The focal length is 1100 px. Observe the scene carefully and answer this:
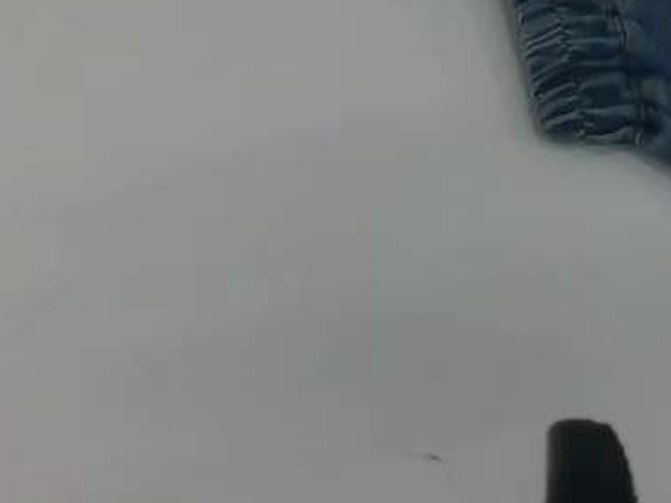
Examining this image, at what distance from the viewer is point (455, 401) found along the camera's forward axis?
410mm

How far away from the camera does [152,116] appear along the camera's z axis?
0.490m

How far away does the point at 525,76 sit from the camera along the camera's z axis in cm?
47.8

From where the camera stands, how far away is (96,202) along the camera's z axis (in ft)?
1.549

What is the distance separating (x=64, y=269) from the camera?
1.502 ft

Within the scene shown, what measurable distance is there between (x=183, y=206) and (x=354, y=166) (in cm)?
7.3

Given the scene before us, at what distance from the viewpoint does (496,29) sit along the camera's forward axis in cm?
49.1

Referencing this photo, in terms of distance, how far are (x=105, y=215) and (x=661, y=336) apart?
0.230 m

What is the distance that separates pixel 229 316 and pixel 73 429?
7.0cm

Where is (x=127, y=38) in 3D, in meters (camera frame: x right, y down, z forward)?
(-0.093, -0.096, 0.510)

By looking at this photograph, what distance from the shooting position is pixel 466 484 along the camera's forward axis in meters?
0.394

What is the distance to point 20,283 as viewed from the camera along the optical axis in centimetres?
45.6

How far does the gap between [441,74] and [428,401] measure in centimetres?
15.4

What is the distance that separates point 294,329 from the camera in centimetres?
43.3

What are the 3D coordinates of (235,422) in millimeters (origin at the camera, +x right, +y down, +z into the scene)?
(-37, 64, 415)

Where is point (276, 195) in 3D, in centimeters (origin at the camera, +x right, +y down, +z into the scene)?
(-2.4, -2.3, 46.5)

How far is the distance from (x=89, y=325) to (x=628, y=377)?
8.23 inches

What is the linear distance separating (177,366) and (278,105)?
12.7 centimetres
